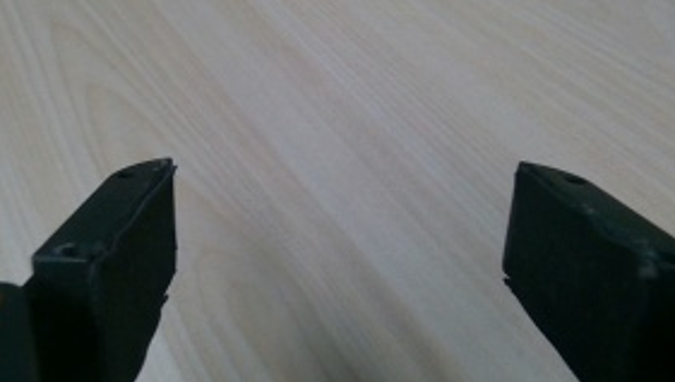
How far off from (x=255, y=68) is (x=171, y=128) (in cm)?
3.7

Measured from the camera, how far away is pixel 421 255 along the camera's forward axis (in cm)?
15.0

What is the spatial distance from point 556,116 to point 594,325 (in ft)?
0.344

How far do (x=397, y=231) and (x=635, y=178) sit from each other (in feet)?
0.237

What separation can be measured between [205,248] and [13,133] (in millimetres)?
85

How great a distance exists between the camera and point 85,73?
0.183 meters

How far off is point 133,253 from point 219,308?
71mm

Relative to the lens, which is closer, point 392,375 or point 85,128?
point 392,375

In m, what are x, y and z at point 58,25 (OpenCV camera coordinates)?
(-0.111, -0.066, 0.195)

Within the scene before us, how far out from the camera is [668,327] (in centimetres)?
7.4

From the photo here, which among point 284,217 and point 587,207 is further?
point 284,217

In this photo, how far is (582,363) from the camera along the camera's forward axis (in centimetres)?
8.5

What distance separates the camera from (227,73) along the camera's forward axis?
7.15 inches

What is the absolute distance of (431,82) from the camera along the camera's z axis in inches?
7.01

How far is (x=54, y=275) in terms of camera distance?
6.4cm

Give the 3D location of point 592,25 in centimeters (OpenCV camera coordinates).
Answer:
(9.0, -5.9, 18.9)

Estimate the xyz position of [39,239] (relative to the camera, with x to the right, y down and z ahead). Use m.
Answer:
(-0.090, 0.015, 0.152)

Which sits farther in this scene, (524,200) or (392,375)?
(392,375)

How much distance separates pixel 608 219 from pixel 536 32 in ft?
0.418

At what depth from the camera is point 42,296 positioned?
0.065 m

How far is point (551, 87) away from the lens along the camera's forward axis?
0.581ft

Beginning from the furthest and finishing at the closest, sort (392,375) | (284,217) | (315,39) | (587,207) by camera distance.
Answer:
(315,39) → (284,217) → (392,375) → (587,207)

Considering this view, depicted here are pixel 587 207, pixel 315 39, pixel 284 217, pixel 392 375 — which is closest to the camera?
pixel 587 207
